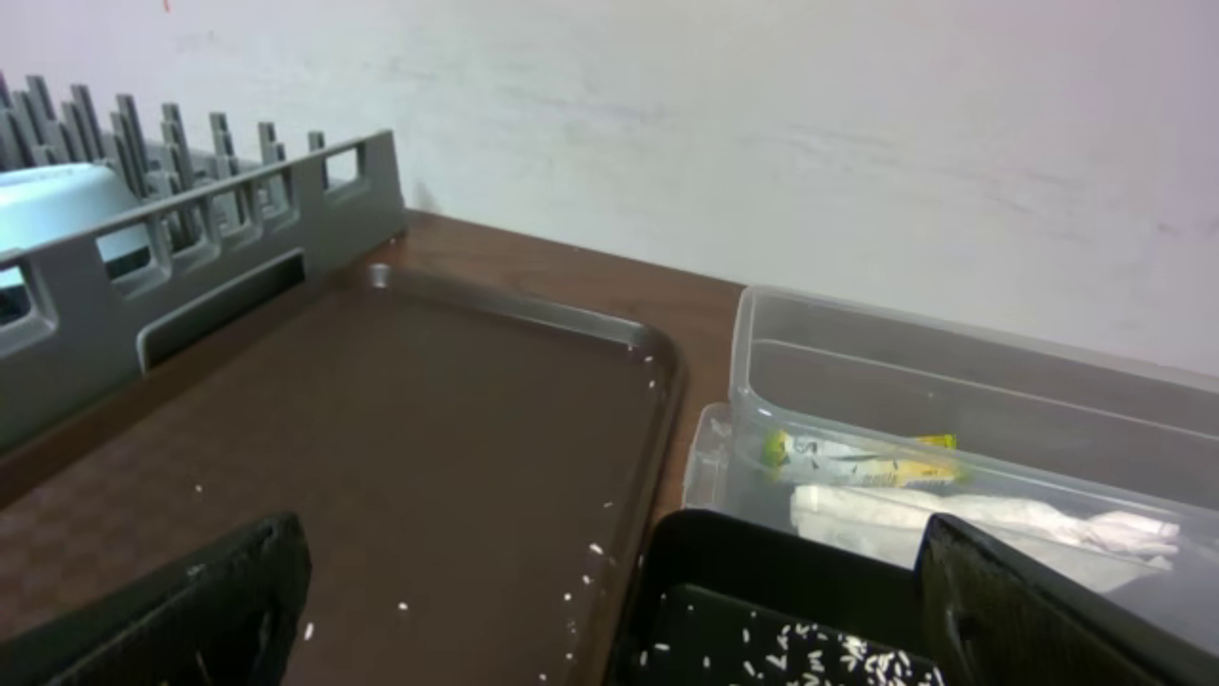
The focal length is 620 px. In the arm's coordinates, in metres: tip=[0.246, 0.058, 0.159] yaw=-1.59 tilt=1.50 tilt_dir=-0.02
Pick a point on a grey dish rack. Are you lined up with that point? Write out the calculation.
Grey dish rack: at (256, 225)
Going straight down, the gripper lands: below the image
Error right in the image ≈ -0.244 m
Error up in the image ≈ 0.350 m
Image right, in the arm's axes = (cos(yaw), sin(yaw)) = (cos(-1.59), sin(-1.59)) = (-0.019, -1.000)
Image up, in the arm's axes = (-sin(yaw), cos(yaw)) = (1.000, -0.019)
Move = error right × image right + error up × image up = -0.244 × (-0.019, -1.000) + 0.350 × (1.000, -0.019) = (0.355, 0.237) m
Goal = tip + move = (0.246, 0.058) + (0.355, 0.237) = (0.601, 0.295) m
Distance to move = √(0.355² + 0.237²) = 0.427 m
Lined up (within 0.02 m)? 0.427 ≥ 0.02, so no
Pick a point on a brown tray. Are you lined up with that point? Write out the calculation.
Brown tray: at (442, 410)
Going straight down, the gripper lands: below the image
Error right in the image ≈ -0.091 m
Error up in the image ≈ 0.248 m
Image right, in the arm's axes = (cos(yaw), sin(yaw)) = (cos(-1.59), sin(-1.59)) = (-0.019, -1.000)
Image up, in the arm's axes = (-sin(yaw), cos(yaw)) = (1.000, -0.019)
Move = error right × image right + error up × image up = -0.091 × (-0.019, -1.000) + 0.248 × (1.000, -0.019) = (0.250, 0.086) m
Goal = tip + move = (0.246, 0.058) + (0.250, 0.086) = (0.496, 0.144) m
Distance to move = √(0.250² + 0.086²) = 0.264 m
Lined up (within 0.02 m)? 0.264 ≥ 0.02, so no
